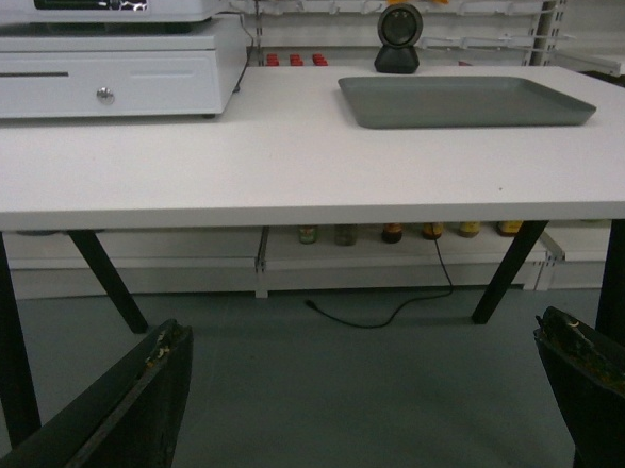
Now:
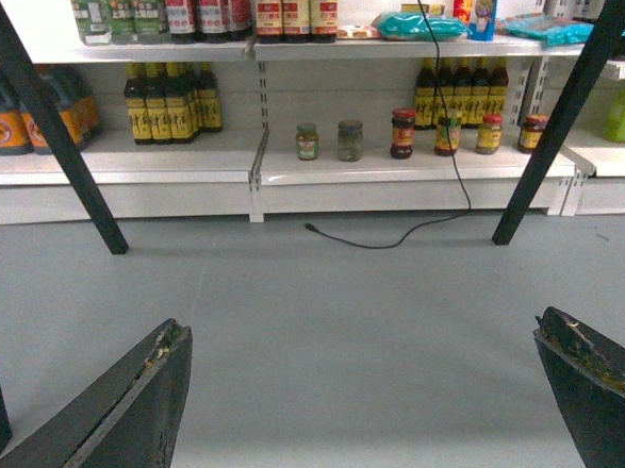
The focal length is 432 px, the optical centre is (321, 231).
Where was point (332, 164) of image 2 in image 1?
[330, 248]
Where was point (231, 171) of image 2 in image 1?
[239, 258]
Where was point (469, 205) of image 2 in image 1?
[451, 284]
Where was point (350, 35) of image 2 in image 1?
hidden
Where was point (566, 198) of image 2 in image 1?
[540, 276]
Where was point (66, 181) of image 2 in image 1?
[90, 264]
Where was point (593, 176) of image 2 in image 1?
[562, 259]
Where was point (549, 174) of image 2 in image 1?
[524, 259]
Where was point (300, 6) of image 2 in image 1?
hidden
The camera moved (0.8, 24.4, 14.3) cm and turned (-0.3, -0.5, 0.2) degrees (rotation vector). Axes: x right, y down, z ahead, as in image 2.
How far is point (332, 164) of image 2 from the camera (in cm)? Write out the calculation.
Match in image 1: (330, 248)
Lens distortion: small
Without the rotation = (330, 248) rotated by (0.3, 0.5, -0.2) degrees = (334, 246)
Disparity in y = 246 - 164 = 82 px
Pixels from centre = 246 - 231 = 15 px
Depth = (focal length * move down - pixels from centre * move ahead) / disparity = (432 * 24.4 - 15 * 14.3) / 82 = (10540.8 - 214.5) / 82 = 10326.3 / 82 = 125.9 cm
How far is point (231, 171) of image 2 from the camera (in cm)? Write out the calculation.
Match in image 1: (239, 258)
Lens distortion: small
Without the rotation = (239, 258) rotated by (0.3, 0.5, -0.2) degrees = (243, 256)
Disparity in y = 256 - 171 = 85 px
Pixels from centre = 256 - 231 = 25 px
Depth = (focal length * move down - pixels from centre * move ahead) / disparity = (432 * 24.4 - 25 * 14.3) / 85 = (10540.8 - 357.5) / 85 = 10183.3 / 85 = 119.8 cm
